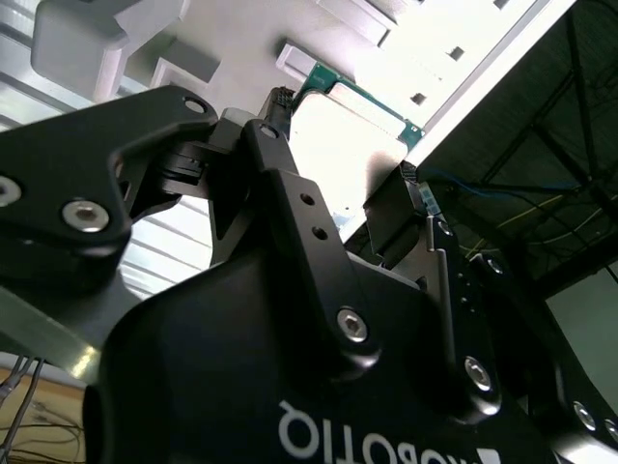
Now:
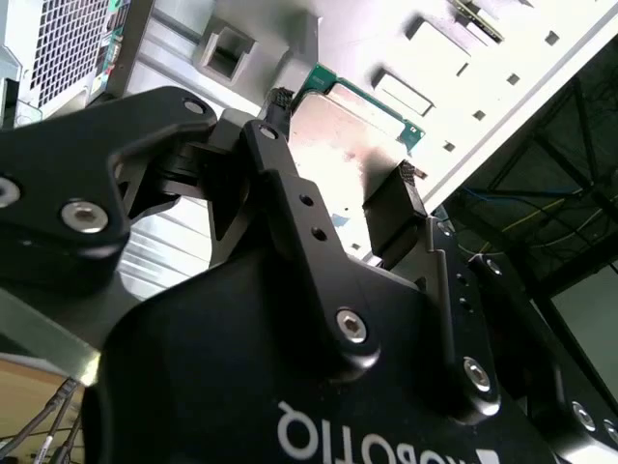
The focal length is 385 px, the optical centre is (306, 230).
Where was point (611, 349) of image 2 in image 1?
[605, 356]
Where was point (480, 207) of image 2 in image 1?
[473, 201]
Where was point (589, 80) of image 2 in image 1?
[592, 65]
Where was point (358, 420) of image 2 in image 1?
on the gripper
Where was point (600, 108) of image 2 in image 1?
[604, 97]
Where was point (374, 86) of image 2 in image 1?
[280, 56]
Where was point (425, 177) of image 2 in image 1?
hidden
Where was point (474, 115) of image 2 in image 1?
[414, 95]
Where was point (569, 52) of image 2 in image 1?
[527, 14]
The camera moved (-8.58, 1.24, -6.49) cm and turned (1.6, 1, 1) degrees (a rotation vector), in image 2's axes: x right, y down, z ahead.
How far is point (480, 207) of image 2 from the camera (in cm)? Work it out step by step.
Match in image 1: (473, 201)
Lens distortion: small
With the camera's turn undone = (473, 201) rotated by (-1.6, -1, -1) degrees = (464, 209)
Shift in x = 464 - 480 = -16 px
Pixels from centre = 464 - 306 = 158 px
Depth = (focal length × move right - pixels from centre × move ahead) / shift = (385 × (-8.58) - 158 × (-6.49)) / (-16) = (-3303.3 - (-1025.42)) / (-16) = -2277.88 / (-16) = 142.4 cm
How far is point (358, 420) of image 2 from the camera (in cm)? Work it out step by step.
Match in image 1: it moves with the camera, so can't triangulate
Estimated depth ≈ 6.5 cm
